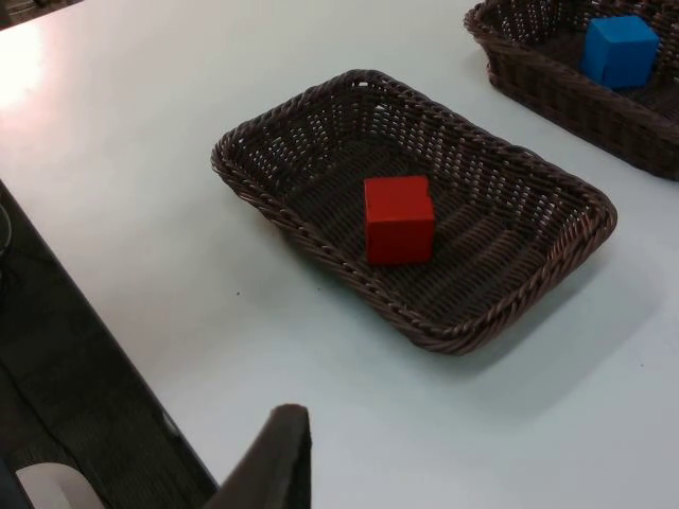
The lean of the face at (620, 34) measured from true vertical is 89 deg.
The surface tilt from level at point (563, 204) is 70 deg.
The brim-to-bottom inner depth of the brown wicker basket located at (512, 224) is 2.1 inches.
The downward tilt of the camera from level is 46 deg.
